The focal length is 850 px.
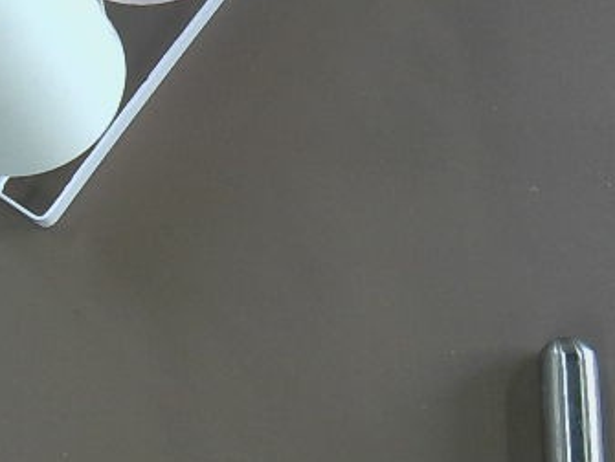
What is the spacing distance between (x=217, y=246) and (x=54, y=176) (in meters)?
0.079

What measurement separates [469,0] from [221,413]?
0.738ft

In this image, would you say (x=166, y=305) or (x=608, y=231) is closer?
(x=166, y=305)

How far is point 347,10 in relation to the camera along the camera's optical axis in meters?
0.409

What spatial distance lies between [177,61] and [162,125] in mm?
31

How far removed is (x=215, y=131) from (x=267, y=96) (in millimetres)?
29

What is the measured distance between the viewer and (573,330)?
0.385 m

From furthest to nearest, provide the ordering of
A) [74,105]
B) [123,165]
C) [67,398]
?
[123,165]
[67,398]
[74,105]

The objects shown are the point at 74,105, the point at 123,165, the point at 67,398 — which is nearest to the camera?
the point at 74,105

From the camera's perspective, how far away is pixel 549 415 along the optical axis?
362mm

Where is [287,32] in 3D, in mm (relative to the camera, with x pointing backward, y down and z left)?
(-404, -92, 10)

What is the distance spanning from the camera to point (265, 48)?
402 millimetres

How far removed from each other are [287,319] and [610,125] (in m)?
0.177

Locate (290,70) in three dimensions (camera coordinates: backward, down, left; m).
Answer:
(-0.401, -0.074, 0.008)

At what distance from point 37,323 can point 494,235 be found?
0.680 ft

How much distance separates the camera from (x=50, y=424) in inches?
14.04

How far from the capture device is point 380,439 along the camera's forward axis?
1.205ft

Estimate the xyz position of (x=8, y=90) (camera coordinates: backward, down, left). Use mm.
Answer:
(-257, -42, 90)

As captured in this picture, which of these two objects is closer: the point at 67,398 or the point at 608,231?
the point at 67,398

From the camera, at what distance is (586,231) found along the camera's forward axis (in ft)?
1.299

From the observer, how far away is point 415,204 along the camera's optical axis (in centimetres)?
39.2

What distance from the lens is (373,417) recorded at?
0.369m

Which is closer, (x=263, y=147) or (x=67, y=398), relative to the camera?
(x=67, y=398)
